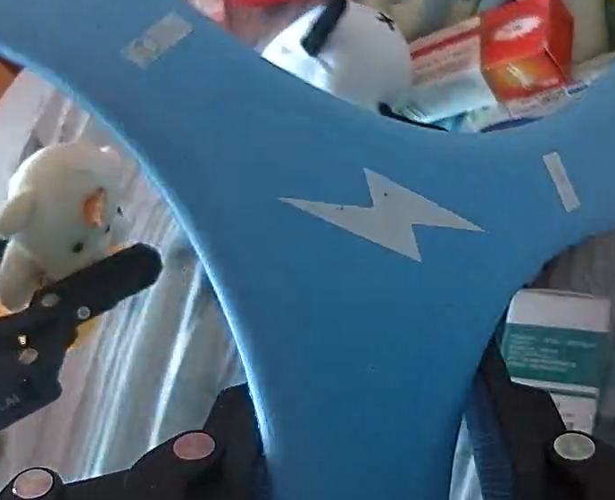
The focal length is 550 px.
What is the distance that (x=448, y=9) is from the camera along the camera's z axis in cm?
26.1

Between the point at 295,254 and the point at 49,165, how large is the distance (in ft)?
0.401

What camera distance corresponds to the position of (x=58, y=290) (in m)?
0.183

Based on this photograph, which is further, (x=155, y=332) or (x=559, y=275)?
(x=155, y=332)

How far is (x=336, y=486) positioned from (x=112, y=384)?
248 millimetres

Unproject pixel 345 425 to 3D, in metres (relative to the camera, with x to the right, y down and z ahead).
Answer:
(0.006, 0.030, 0.090)

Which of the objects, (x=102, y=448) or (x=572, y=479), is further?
(x=102, y=448)

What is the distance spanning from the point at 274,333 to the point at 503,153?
2.77 inches

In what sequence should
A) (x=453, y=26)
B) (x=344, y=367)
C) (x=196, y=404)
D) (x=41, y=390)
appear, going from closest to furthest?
1. (x=344, y=367)
2. (x=41, y=390)
3. (x=453, y=26)
4. (x=196, y=404)

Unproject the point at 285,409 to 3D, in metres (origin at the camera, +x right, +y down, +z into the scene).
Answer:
(-0.004, 0.026, 0.089)

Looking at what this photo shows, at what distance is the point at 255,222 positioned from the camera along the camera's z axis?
0.310ft

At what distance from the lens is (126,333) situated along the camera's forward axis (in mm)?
315

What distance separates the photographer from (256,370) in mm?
89

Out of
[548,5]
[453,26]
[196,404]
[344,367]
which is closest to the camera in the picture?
[344,367]

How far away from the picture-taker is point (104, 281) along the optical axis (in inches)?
7.56

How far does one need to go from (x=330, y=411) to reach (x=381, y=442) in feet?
0.036

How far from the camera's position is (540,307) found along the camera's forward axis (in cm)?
17.5

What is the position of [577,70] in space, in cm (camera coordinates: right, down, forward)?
(11.2, -7.4, 20.1)

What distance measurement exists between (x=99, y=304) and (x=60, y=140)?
351mm

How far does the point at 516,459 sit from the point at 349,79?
0.169 m

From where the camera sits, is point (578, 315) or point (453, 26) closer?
point (578, 315)

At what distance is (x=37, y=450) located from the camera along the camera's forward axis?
1.006ft

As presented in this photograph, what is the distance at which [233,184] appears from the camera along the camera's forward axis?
0.311ft
